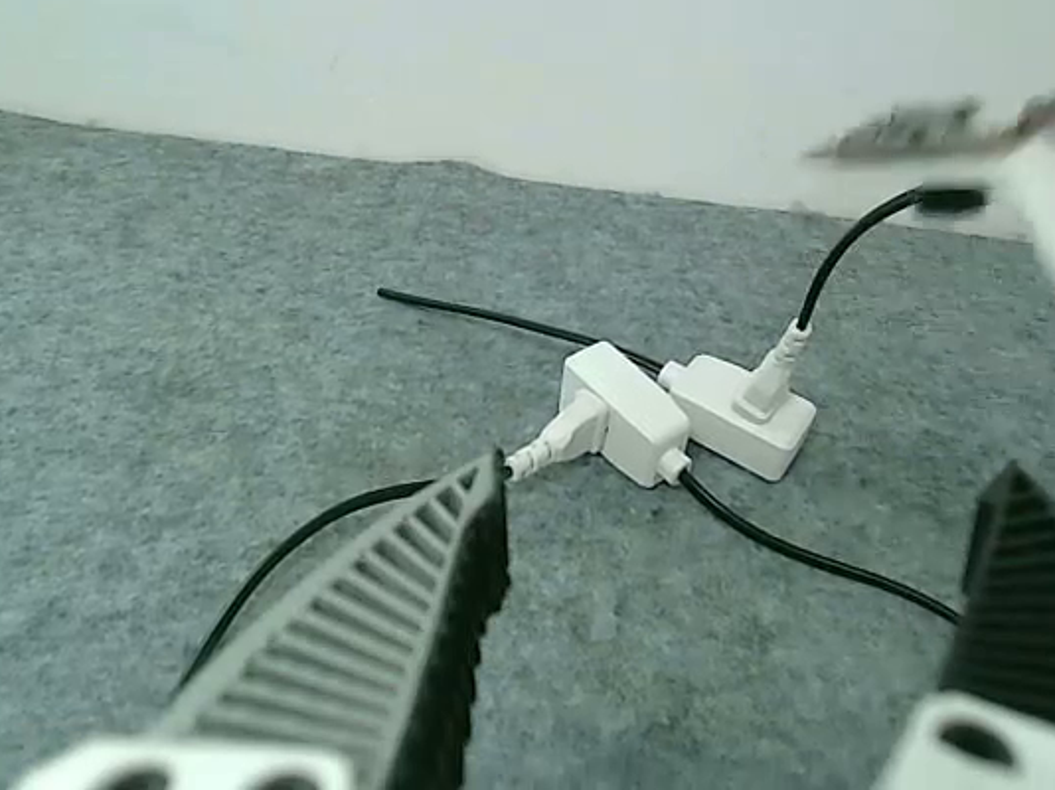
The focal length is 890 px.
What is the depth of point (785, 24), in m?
0.428
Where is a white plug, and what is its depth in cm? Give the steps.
Pixel: (749, 415)
Endpoints: (737, 366), (774, 480)
Size in the image = √((774 − 737)² + (480 − 366)²) = 120 px
Actual size ≈ 4.2 cm
Depth = focal length × actual size ÷ size in the image = 890 × 4.2 ÷ 120 = 31.1 cm
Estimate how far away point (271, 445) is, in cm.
30.7
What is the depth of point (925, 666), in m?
0.253
